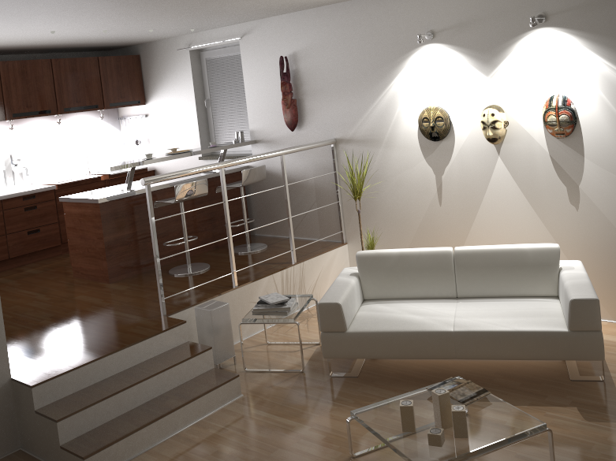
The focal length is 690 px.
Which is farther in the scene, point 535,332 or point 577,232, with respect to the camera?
point 577,232

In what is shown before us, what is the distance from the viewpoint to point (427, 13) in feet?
19.1

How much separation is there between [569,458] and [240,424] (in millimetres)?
1899

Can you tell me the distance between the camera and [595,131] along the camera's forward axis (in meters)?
5.19

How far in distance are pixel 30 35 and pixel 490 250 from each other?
4456 mm

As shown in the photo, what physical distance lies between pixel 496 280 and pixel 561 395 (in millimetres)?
923

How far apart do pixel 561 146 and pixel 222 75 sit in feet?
13.1

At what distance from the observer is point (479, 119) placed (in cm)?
576

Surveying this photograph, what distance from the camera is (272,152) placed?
610 centimetres

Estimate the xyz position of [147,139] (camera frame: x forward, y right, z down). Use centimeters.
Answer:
(870, -205, -116)

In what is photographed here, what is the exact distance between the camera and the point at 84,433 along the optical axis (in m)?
4.26

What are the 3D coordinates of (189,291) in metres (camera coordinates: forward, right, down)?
(5.86, -0.99, 0.50)

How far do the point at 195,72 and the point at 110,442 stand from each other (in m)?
4.89

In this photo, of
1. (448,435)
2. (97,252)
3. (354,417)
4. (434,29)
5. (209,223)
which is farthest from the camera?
(209,223)

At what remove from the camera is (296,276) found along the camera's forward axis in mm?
6427

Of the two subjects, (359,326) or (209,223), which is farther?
(209,223)

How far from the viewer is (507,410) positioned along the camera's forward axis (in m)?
3.81

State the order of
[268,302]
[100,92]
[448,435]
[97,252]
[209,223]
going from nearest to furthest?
1. [448,435]
2. [268,302]
3. [97,252]
4. [209,223]
5. [100,92]

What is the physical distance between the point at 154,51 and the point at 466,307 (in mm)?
5227

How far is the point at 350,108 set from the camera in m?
6.57

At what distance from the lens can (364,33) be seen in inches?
247

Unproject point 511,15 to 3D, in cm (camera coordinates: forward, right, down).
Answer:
(536, 162, -170)

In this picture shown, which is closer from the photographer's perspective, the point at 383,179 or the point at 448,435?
the point at 448,435
